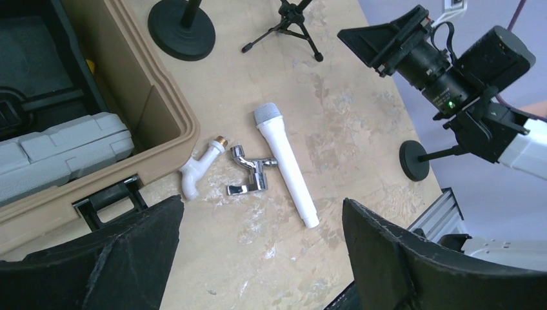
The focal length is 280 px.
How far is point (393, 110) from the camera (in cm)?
74.3
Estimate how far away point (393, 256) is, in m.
0.085
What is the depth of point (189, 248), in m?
0.401
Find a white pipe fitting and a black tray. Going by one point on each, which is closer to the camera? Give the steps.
White pipe fitting: at (194, 169), depth: about 40.6 cm
Black tray: at (50, 95), depth: about 30.8 cm
Comparison: 30.8 < 40.6
Closer to the camera: black tray
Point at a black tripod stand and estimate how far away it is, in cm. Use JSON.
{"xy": [289, 17], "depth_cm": 53.4}
